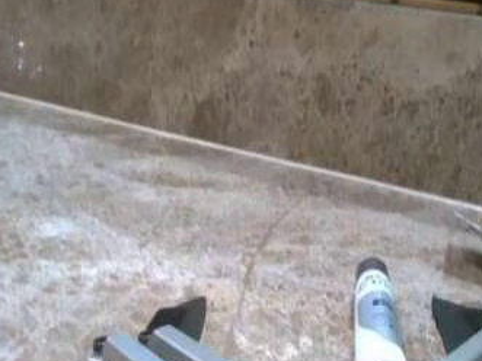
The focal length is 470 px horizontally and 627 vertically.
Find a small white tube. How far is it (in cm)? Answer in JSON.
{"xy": [373, 307], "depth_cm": 26.0}
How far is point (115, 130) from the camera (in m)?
0.51
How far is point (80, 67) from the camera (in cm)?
53.4
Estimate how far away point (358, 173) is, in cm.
44.5
